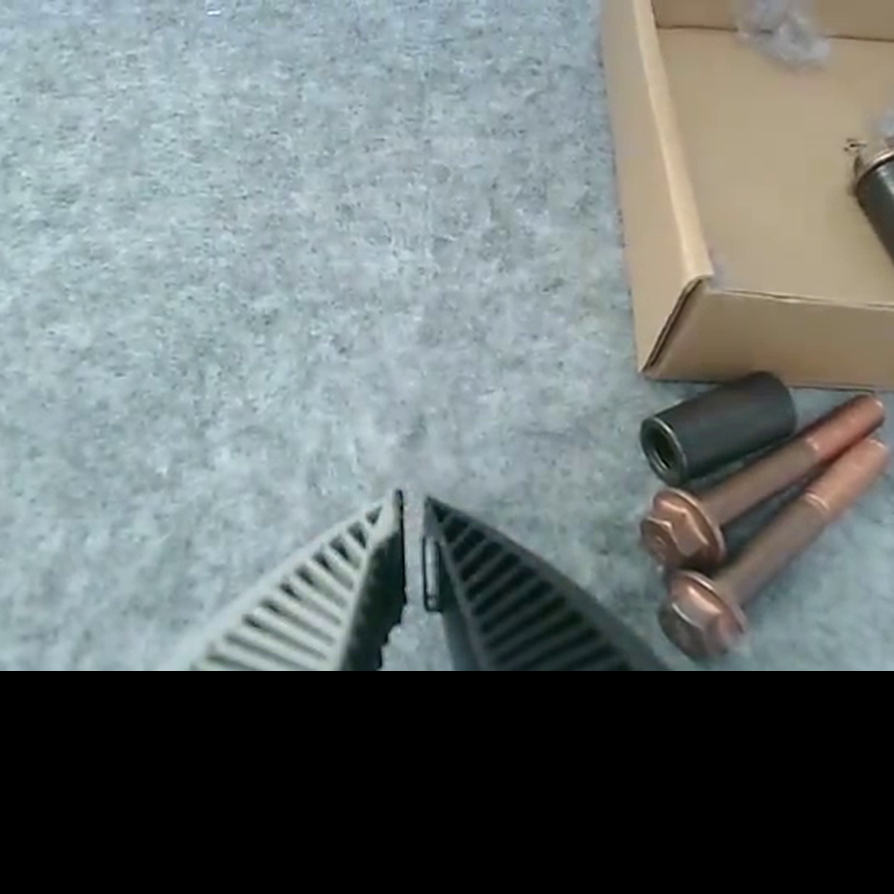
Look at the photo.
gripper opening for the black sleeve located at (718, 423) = 1.8 cm
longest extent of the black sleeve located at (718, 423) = 3.9 cm
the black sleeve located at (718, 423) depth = 17.8 cm
